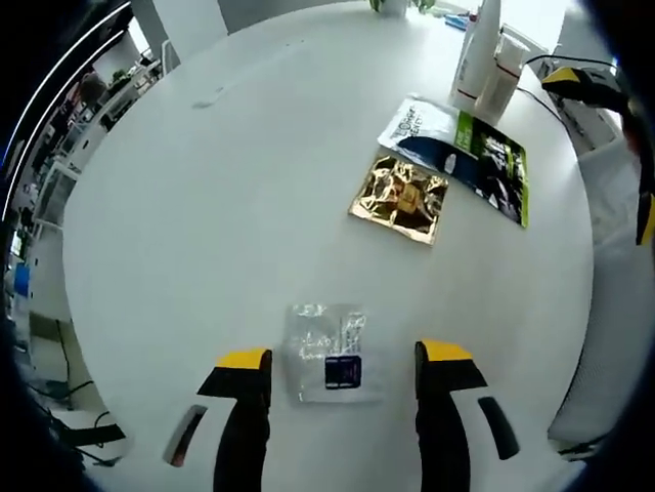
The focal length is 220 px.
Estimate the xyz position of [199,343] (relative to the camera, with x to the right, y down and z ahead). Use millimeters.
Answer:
(-99, 72, 127)

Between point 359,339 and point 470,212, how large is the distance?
127mm

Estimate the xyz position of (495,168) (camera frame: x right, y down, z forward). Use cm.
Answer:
(15.6, -7.4, 15.6)

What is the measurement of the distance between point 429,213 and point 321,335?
0.11m

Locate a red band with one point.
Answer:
[508,72]

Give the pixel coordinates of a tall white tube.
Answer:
(482, 56)

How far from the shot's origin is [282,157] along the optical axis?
176 mm

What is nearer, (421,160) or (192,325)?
(192,325)

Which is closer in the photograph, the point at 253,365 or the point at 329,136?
the point at 253,365

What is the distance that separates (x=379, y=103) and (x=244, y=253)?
8.03 inches

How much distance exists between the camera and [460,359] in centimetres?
7.5

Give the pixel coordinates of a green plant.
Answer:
[393,4]

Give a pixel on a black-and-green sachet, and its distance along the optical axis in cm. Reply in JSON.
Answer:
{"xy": [460, 159], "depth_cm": 16.0}

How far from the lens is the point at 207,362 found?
12.2 centimetres

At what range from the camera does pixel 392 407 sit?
0.11 metres

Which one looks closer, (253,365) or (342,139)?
(253,365)

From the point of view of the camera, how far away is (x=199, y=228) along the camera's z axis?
0.522 feet

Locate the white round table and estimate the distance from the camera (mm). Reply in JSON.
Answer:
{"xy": [194, 236], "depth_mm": 157}

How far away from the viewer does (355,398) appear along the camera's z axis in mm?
111

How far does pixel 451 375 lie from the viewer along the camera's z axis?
0.218 feet

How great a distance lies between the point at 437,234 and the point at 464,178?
0.205 ft

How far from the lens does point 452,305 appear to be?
0.12m

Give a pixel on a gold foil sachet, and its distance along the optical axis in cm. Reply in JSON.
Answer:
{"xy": [401, 199], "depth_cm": 15.3}
